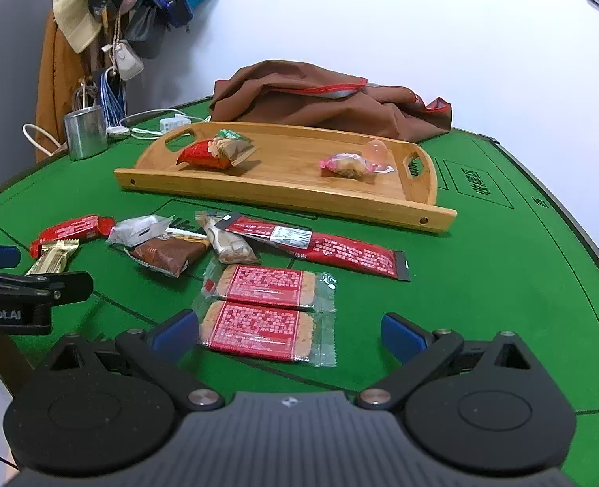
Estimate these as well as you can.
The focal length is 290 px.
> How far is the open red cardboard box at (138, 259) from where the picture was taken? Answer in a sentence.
This image doesn't seem to have an open red cardboard box in it.
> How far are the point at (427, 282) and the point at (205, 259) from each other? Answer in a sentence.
I get 17.3 cm.
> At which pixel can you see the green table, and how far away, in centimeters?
(492, 286), 21.2 cm
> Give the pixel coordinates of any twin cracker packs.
(269, 311)
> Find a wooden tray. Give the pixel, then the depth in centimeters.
(282, 195), 27.6 cm
